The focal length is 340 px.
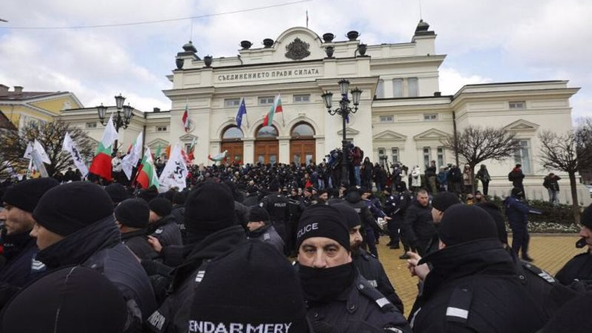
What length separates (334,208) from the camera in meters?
2.36

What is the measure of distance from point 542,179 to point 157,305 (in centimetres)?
3365

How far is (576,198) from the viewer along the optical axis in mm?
18250

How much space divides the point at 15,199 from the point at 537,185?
111 ft

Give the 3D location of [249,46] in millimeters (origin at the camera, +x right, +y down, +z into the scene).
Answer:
(-5773, -14817, 41281)

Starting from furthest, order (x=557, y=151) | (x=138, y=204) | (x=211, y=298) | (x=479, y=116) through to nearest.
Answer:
(x=479, y=116) > (x=557, y=151) > (x=138, y=204) > (x=211, y=298)

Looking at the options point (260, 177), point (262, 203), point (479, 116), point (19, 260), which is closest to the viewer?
point (19, 260)

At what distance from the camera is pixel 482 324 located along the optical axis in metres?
1.64

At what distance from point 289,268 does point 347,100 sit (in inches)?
528

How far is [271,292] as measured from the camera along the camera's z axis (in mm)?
985

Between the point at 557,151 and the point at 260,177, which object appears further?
the point at 557,151

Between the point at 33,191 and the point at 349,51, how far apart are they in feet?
120

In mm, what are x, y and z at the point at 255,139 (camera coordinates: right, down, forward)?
(-3462, -2341, 29047)

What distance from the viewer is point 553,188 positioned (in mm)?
19969

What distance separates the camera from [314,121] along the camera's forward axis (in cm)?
2808

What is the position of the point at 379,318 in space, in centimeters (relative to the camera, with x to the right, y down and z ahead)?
(44, 81, 177)

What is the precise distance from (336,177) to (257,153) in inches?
580

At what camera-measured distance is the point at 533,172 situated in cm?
2844

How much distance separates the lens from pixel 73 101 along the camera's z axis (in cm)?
4775

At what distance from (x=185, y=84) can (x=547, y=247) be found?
28.8 meters

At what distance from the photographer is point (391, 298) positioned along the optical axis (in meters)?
2.96

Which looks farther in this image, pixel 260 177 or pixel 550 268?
pixel 260 177

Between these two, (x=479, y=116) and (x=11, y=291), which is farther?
(x=479, y=116)
